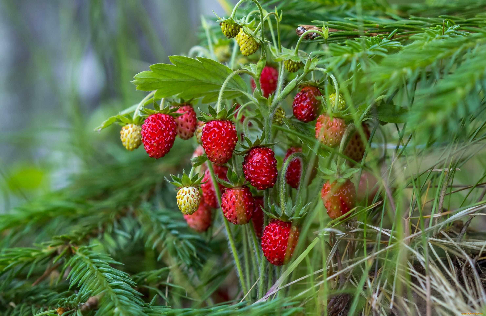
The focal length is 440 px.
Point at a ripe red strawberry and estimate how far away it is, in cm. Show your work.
Position in the image: (279, 241)
Opposite edges: (274, 265), (283, 222)
Apparent size = √((283 - 274)² + (265 - 222)²) = 44 px
Actual size ≈ 1.5 cm
Depth = focal length × actual size / apparent size = 440 × 1.5 / 44 = 15.0 cm
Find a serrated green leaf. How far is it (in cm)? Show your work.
Position in the image: (189, 79)
Opposite edges: (135, 76), (244, 82)
Apparent size = √((244 - 135)² + (82 - 76)²) = 109 px
Actual size ≈ 3.9 cm
Depth = focal length × actual size / apparent size = 440 × 3.9 / 109 = 15.7 cm
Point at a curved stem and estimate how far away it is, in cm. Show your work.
Position in the image: (227, 228)
Opposite edges: (209, 161), (246, 292)
Apparent size = √((246 - 209)² + (292 - 161)²) = 136 px
Actual size ≈ 5.1 cm
Depth = focal length × actual size / apparent size = 440 × 5.1 / 136 = 16.5 cm
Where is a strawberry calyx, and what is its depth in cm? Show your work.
Position in the image: (287, 211)
Opposite edges: (263, 212), (306, 211)
Apparent size = √((306 - 263)² + (212 - 211)²) = 43 px
Actual size ≈ 1.5 cm
Depth = focal length × actual size / apparent size = 440 × 1.5 / 43 = 15.3 cm
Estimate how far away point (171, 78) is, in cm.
15.7
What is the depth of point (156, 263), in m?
0.22
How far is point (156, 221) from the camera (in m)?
0.22
